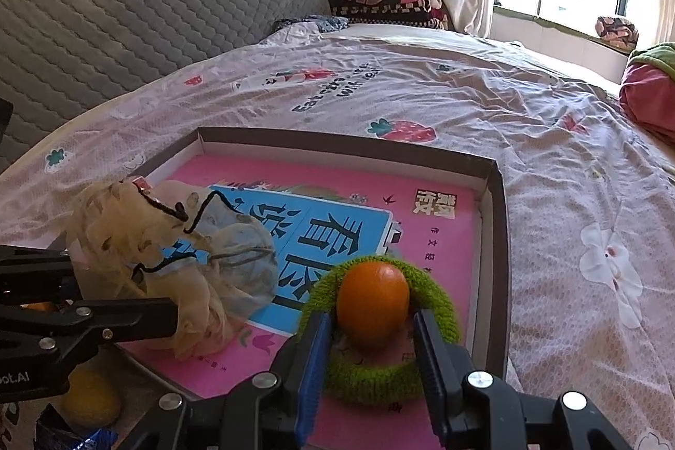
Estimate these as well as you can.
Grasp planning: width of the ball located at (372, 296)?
3.1 cm
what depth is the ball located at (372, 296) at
13.0 cm
